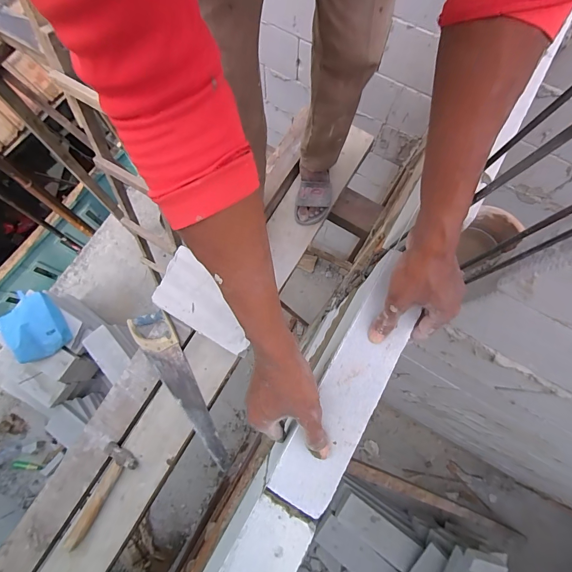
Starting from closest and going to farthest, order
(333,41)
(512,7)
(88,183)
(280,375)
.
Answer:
(512,7), (280,375), (333,41), (88,183)

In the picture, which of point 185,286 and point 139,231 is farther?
point 139,231

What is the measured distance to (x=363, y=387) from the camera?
1.389 feet

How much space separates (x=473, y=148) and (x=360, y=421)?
12.50 inches

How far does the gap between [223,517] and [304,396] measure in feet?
1.194

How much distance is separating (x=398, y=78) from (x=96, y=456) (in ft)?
5.359

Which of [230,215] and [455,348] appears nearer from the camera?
[230,215]

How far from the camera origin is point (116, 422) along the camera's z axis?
102.4 centimetres

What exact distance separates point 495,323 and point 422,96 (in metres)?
1.061

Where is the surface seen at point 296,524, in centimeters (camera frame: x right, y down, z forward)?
(1.1, 27.2, 38.3)

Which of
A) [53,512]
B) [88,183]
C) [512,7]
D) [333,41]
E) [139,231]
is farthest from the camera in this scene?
[88,183]

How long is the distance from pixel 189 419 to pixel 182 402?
5.5 centimetres

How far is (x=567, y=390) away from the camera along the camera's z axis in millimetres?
600

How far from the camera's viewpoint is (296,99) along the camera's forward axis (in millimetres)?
1550

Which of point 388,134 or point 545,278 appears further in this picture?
point 388,134

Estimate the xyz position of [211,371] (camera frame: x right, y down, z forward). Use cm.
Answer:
(-23.2, 26.5, 103.1)

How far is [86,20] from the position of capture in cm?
17.7

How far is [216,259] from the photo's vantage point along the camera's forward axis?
0.299m

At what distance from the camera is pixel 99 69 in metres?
0.203

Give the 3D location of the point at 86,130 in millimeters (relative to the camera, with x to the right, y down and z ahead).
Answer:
(-927, -718, 1526)

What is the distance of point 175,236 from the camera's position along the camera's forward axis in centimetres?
202.2

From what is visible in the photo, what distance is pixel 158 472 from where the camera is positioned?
98.6 centimetres

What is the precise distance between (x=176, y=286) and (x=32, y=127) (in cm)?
160.2
